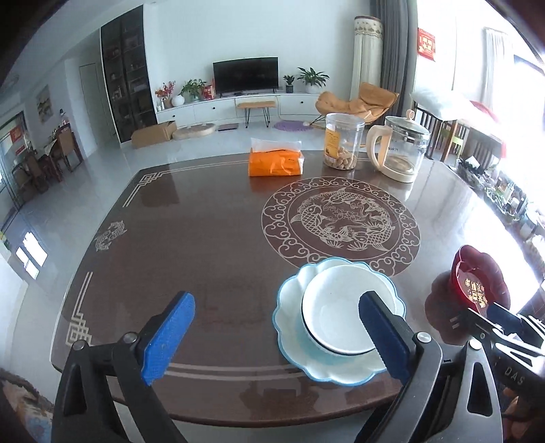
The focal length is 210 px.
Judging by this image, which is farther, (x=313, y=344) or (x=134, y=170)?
(x=134, y=170)

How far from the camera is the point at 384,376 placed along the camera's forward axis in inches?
8.41

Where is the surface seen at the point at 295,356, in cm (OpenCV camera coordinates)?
(2.2, 13.5, 20.4)

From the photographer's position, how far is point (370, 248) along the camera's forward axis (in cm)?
37.6

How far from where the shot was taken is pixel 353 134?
0.516 metres

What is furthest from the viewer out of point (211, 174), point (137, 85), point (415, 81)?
point (137, 85)

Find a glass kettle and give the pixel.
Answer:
[402, 147]

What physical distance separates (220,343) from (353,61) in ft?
11.020

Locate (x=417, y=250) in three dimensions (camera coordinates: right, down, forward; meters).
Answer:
(0.296, 0.034, 0.368)

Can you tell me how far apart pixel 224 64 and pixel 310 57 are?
1157mm

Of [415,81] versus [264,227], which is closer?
[264,227]

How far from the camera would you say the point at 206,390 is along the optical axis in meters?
0.210

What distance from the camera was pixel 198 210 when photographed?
0.467 meters

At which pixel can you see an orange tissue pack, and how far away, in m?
(276, 160), 0.537 m

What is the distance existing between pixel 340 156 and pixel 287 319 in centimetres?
49.0

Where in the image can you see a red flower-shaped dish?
[477,276]

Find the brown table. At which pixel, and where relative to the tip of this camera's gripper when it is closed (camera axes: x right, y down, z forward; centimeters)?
(204, 222), offset (-15.4, -6.2, 30.7)

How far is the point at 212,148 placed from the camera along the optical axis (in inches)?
79.61

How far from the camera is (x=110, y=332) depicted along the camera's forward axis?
0.816 ft

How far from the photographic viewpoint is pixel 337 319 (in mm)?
231

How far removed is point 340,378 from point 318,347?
1.83 inches
